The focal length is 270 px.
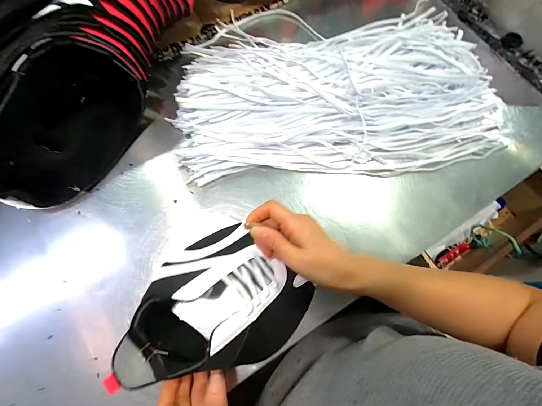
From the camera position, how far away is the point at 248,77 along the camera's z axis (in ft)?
1.386

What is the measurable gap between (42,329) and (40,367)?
0.043 meters

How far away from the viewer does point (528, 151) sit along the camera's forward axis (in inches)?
17.30

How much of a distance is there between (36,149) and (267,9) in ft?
1.483

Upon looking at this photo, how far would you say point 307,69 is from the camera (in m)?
0.421

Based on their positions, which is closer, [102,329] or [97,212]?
[102,329]

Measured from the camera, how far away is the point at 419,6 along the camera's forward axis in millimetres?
548

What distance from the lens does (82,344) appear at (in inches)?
13.36

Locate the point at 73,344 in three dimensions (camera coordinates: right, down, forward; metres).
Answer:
(-0.248, 0.178, 0.339)

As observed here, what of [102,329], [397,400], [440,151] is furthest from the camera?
[440,151]

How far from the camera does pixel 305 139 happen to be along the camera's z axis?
0.407 m

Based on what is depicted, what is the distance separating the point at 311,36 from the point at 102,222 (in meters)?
0.474

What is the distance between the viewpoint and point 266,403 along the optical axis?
1.231 feet

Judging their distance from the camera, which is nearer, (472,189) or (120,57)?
(120,57)

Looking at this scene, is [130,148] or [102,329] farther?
[130,148]

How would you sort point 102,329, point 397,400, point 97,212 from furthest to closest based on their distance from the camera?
point 97,212 > point 102,329 > point 397,400

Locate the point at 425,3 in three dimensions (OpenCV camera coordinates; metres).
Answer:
(0.309, -0.401, 0.540)

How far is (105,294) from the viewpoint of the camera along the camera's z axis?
14.06 inches

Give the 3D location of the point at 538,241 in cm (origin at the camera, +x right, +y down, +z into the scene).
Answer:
(60.2, 8.7, 61.3)

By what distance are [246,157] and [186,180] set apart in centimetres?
9.6

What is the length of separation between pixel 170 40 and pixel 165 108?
13.1 cm

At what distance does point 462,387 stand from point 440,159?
1.142ft

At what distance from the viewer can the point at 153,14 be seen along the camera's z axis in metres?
0.382
